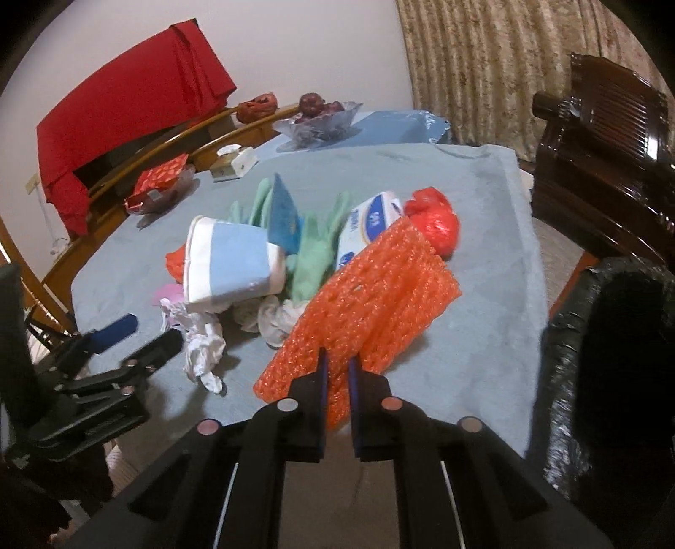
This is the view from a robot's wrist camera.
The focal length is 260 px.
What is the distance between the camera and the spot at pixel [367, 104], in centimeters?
175.8 centimeters from the camera.
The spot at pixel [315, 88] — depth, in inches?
It's about 57.9 inches away.
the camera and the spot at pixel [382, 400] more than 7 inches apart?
Nope.
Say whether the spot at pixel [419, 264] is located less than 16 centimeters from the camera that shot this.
Yep.
